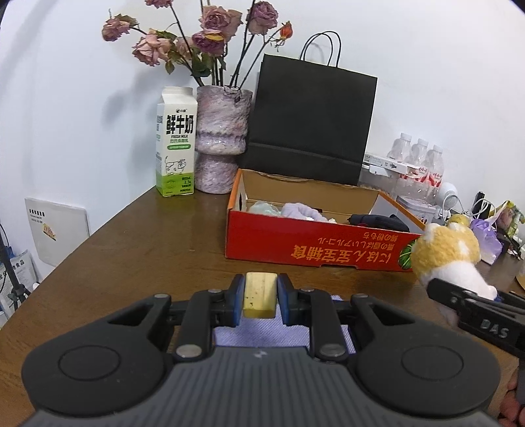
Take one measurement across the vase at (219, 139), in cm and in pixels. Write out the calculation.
Physical size ≈ 10.6 cm
Edges: (195, 137), (245, 143)
Size in the image = sqrt((245 - 195)^2 + (143 - 137)^2) = 50 px
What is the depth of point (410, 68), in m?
0.485
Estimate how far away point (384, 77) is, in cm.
50.7
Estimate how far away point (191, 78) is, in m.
0.535
